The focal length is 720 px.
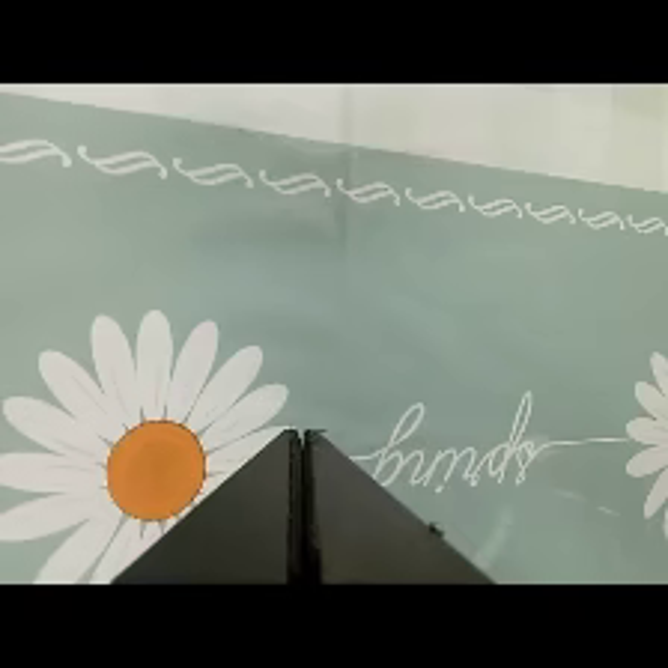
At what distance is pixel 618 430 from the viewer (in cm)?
38.3

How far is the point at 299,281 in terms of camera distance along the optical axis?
29.7 centimetres

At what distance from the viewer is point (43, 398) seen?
253mm

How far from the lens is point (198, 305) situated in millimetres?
278

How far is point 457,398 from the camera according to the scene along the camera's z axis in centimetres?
33.5

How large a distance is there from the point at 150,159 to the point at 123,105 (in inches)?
0.83

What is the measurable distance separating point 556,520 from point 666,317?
0.432 ft

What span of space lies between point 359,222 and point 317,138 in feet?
0.128

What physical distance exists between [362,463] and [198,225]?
12.4cm

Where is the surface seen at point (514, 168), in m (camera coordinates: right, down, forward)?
(0.098, -0.086, 0.348)

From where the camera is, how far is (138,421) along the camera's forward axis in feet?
0.881

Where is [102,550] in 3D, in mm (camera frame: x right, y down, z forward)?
(-77, 75, 263)

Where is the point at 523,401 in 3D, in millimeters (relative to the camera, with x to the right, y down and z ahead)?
(104, 27, 353)

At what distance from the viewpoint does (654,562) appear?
15.72 inches

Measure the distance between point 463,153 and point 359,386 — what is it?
0.120 meters

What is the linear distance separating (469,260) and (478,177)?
0.040 m

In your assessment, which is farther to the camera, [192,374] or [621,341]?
[621,341]

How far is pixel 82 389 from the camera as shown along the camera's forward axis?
25.9 centimetres

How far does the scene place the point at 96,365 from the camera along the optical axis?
0.857 feet

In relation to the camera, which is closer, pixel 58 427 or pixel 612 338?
pixel 58 427

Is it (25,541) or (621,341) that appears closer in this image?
(25,541)
